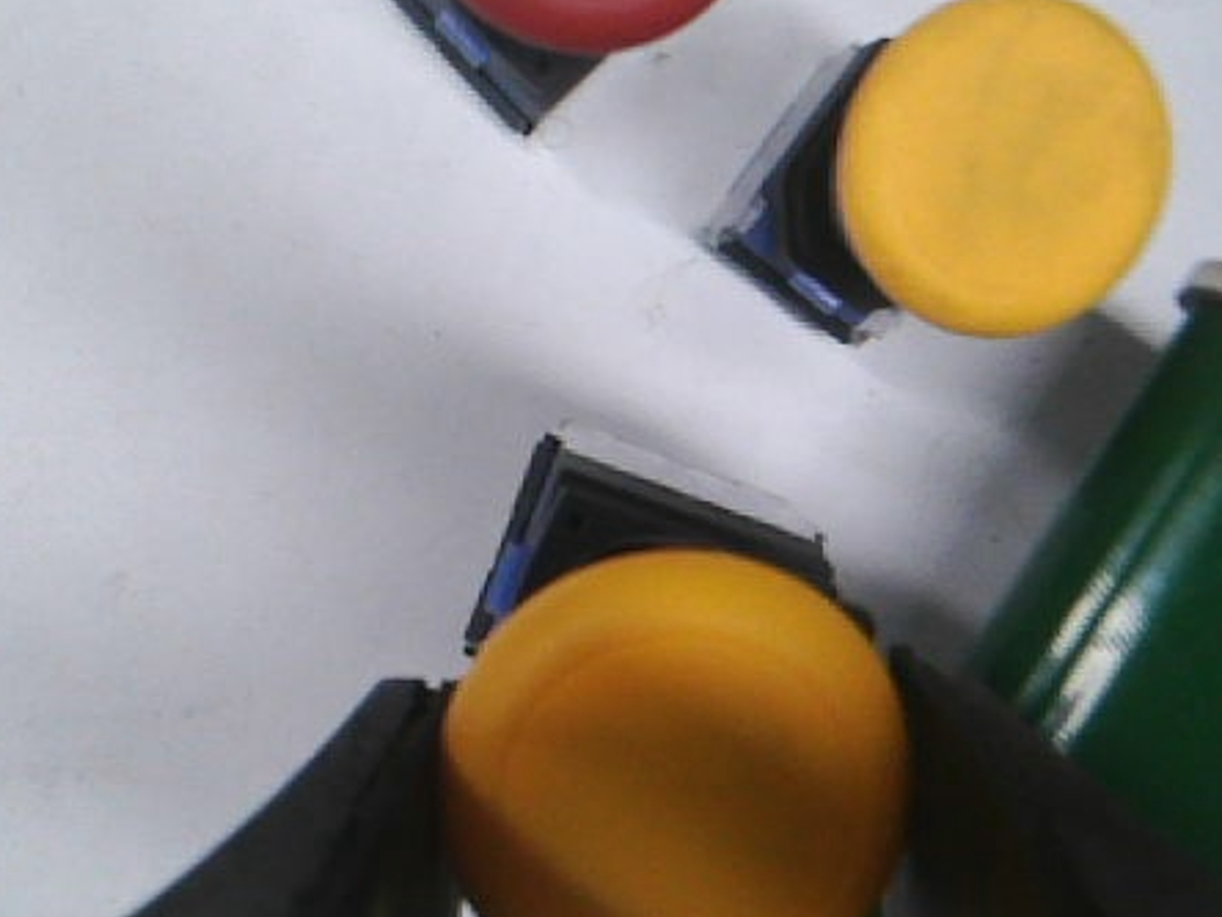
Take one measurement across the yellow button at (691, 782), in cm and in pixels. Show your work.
Real size ≈ 3.9 cm
Endpoints: (444, 782), (906, 782)
Size in the image = 906 − 444 = 462 px
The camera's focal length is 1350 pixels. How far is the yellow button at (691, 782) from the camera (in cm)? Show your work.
Distance from the camera = focal length × real size ÷ size in the image = 1350 × 3.9 ÷ 462 = 11.4 cm
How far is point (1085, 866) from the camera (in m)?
0.09
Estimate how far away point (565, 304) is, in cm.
21.9
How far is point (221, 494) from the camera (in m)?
0.21
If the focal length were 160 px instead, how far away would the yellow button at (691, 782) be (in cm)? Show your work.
Distance from the camera = focal length × real size ÷ size in the image = 160 × 3.9 ÷ 462 = 1.4 cm
